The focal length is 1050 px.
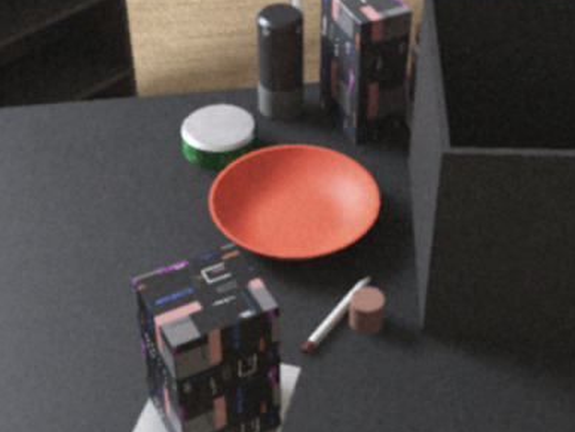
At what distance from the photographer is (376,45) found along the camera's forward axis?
1.120 meters

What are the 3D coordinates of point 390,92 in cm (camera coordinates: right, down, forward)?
(11.5, -13.8, 117.2)

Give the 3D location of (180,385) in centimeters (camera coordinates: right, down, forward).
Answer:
(-7.0, 11.0, 69.0)

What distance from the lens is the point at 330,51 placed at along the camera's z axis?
3.894 feet

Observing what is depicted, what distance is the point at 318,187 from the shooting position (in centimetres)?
113.8

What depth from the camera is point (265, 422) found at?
0.762 metres

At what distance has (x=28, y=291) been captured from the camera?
3.400 ft

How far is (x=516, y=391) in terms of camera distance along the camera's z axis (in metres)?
0.939

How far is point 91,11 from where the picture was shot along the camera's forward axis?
2.487m

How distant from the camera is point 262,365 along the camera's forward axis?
71.9 cm

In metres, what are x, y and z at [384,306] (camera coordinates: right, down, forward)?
(0.090, 0.084, 0.979)

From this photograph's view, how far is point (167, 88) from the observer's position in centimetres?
284.2
